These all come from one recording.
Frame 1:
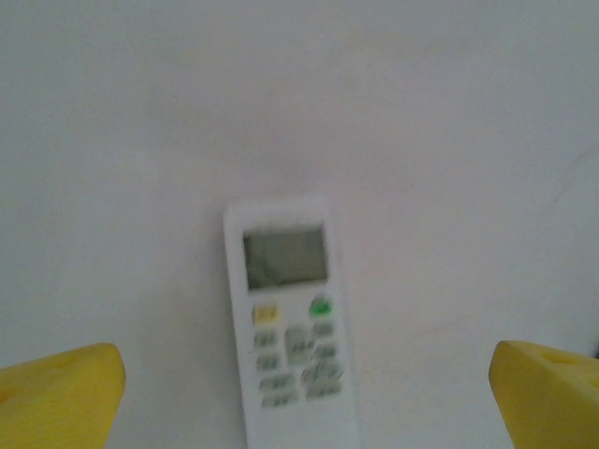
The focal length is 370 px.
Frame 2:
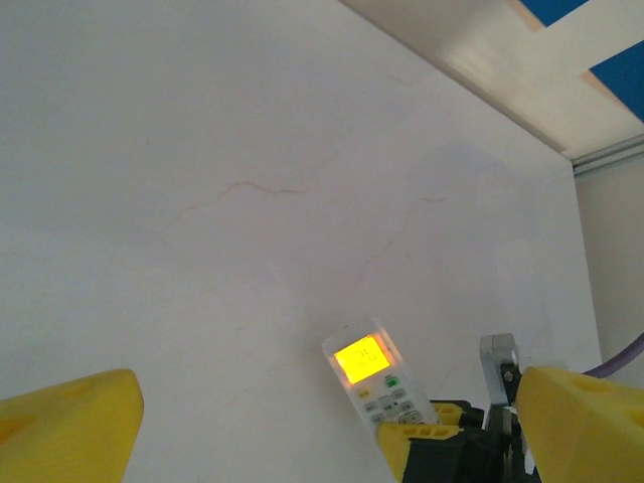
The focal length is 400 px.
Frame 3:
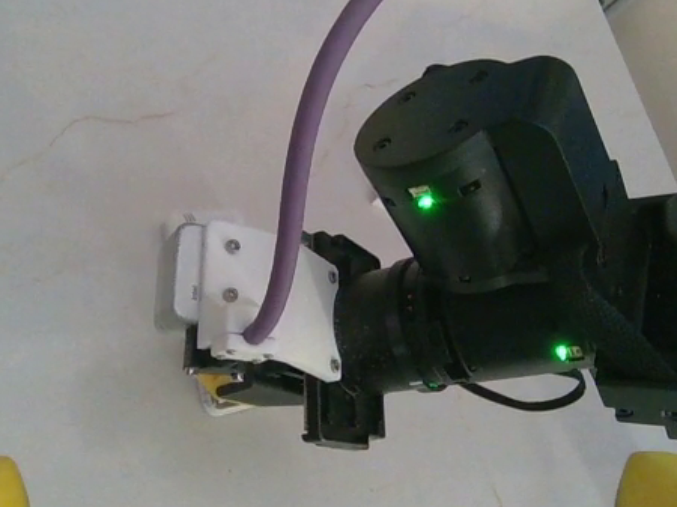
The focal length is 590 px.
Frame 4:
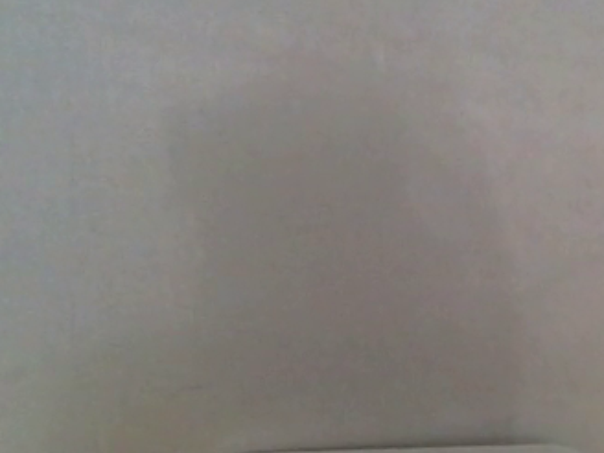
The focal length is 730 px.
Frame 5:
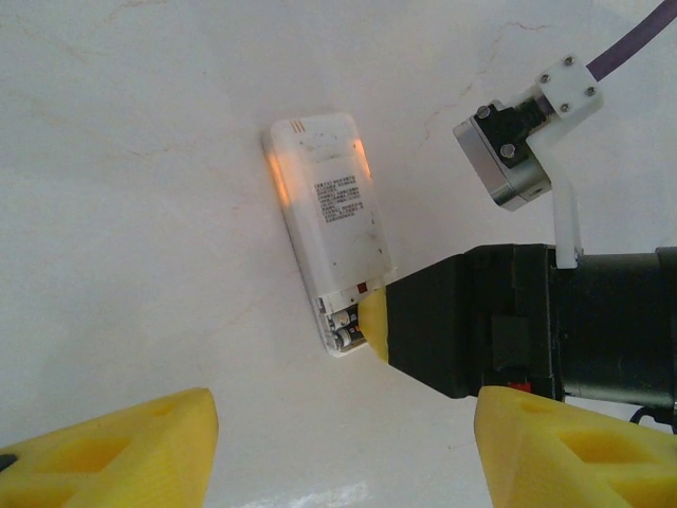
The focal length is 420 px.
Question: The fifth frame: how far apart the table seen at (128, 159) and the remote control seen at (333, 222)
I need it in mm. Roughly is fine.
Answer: 102 mm.

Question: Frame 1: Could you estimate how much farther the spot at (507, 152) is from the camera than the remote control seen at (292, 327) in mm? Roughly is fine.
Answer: 49 mm.

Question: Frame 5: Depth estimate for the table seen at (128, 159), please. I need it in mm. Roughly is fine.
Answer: 190 mm.

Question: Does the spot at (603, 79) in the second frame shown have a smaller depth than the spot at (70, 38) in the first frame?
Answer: Nope.

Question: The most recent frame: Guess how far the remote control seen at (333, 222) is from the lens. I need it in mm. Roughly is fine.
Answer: 218 mm.

